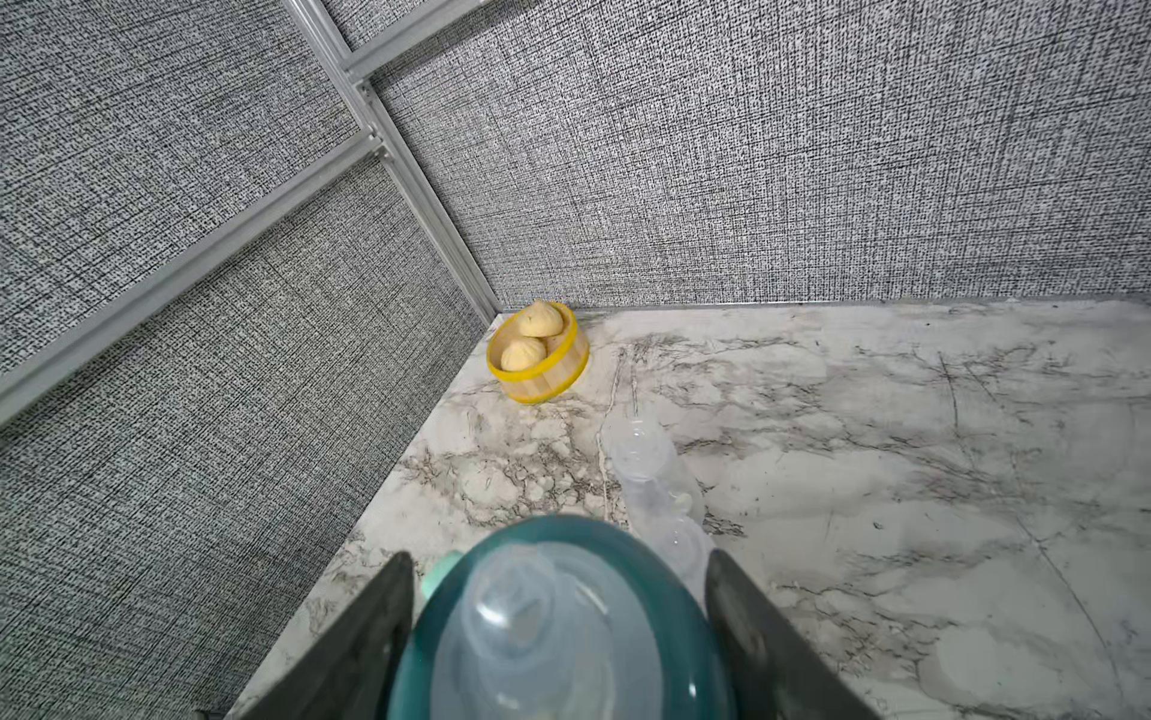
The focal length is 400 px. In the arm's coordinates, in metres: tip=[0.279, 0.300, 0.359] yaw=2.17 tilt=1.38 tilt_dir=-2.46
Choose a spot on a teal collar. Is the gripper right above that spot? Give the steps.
Teal collar: pixel (437, 655)
Where the gripper would land: (563, 579)
Error right in the image ≈ -0.017 m
Error up in the image ≈ -0.018 m
Image right, in the arm's axes = (cos(yaw), sin(yaw)) = (cos(2.17), sin(2.17)) = (-0.564, 0.826)
Image up, in the arm's axes = (-sin(yaw), cos(yaw)) = (-0.826, -0.564)
Move = error right × image right + error up × image up = -0.017 × (-0.564, 0.826) + (-0.018) × (-0.826, -0.564) = (0.024, -0.004) m
New position = tip + move = (0.279, 0.300) + (0.024, -0.004) = (0.303, 0.296) m
Distance to move = √(0.024² + (-0.004)²) = 0.024 m
Lined up (within 0.02 m)? 0.024 ≥ 0.02, so no
